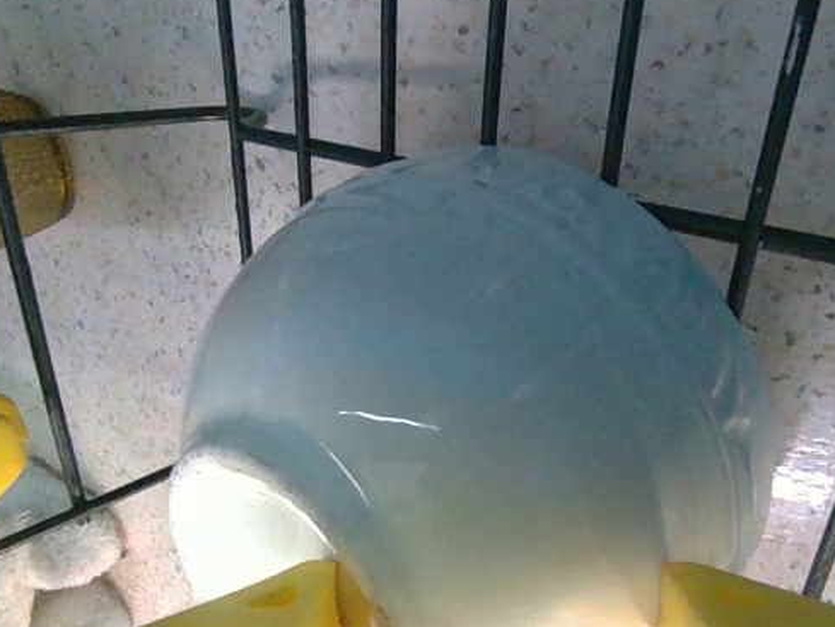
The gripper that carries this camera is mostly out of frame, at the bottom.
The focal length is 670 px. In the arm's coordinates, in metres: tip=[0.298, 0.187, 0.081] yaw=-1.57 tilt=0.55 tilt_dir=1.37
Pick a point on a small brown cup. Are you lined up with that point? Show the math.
Small brown cup: pixel (36, 178)
Going straight down, the gripper lands at: (509, 598)
Gap right in the image: about -0.236 m
Gap up in the image: about 0.042 m
Image right, in the arm's axes = (cos(yaw), sin(yaw)) = (cos(-1.57), sin(-1.57)) = (0.001, -1.000)
Image up, in the arm's axes = (-sin(yaw), cos(yaw)) = (1.000, 0.001)
Move = gap right * image right + gap up * image up = -0.236 * (0.001, -1.000) + 0.042 * (1.000, 0.001) = (0.042, 0.236) m
New position = tip + move = (0.298, 0.187) + (0.042, 0.236) = (0.340, 0.423) m
Length of the move = sqrt(0.042^2 + 0.236^2) = 0.240 m
Lined up (within 0.02 m)? 0.240 >= 0.02, so no
